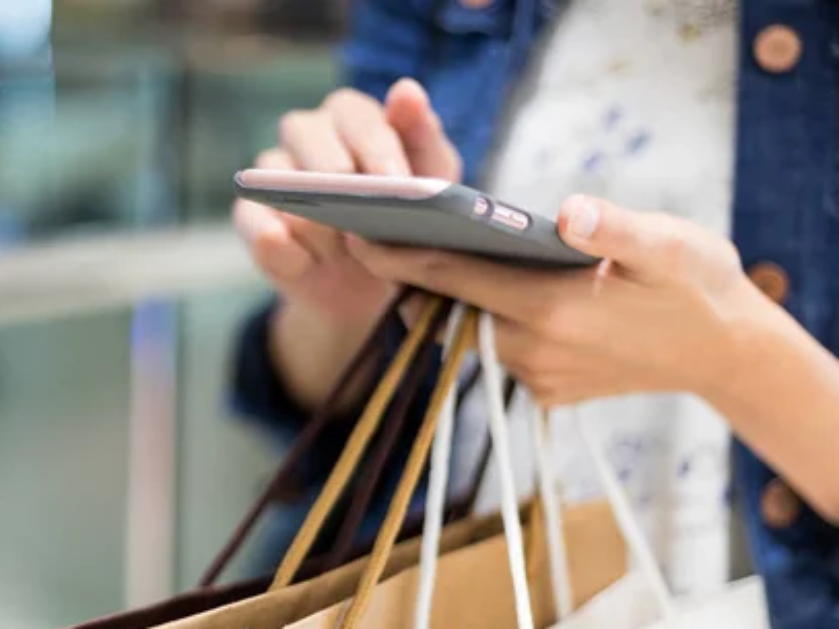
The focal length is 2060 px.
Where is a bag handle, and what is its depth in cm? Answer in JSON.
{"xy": [512, 528], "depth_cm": 78.7}
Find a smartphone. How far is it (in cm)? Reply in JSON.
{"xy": [415, 215], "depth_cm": 74.9}
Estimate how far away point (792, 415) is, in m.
0.896
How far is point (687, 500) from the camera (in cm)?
99.1
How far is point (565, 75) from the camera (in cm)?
103.7
